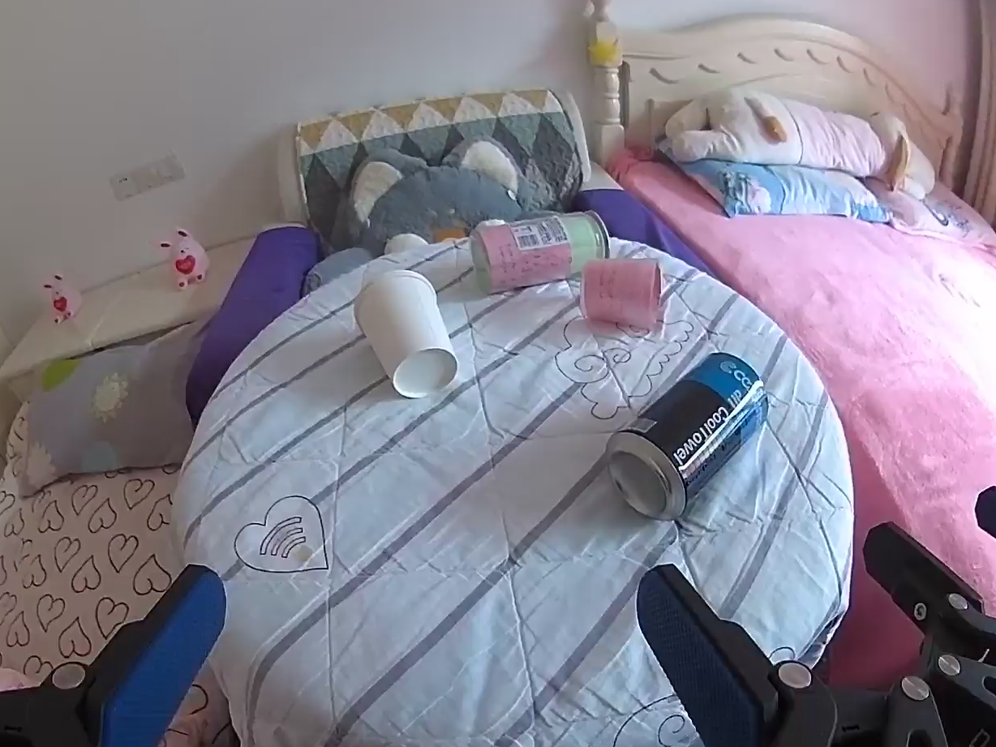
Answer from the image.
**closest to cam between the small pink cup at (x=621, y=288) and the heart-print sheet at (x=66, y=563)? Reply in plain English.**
Closer: the small pink cup

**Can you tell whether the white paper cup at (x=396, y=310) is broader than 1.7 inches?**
Yes

